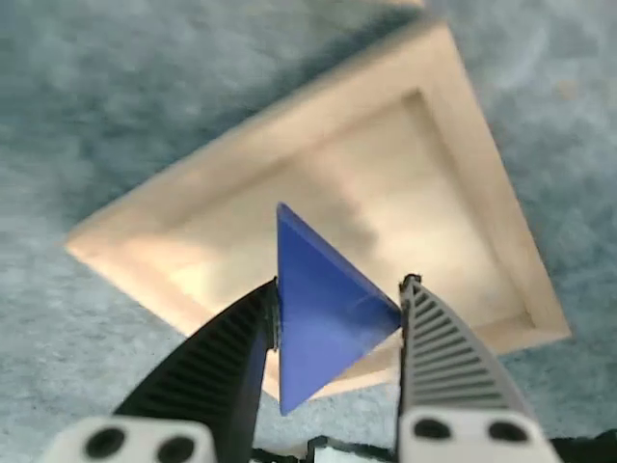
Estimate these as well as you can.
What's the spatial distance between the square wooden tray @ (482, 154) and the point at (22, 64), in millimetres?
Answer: 116mm or so.
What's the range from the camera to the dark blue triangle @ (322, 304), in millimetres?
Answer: The dark blue triangle @ (322, 304) sits about 122mm away.
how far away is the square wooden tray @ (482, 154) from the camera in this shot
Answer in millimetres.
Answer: Roughly 107mm from the viewpoint.
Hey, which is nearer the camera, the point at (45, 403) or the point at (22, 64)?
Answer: The point at (22, 64) is closest.
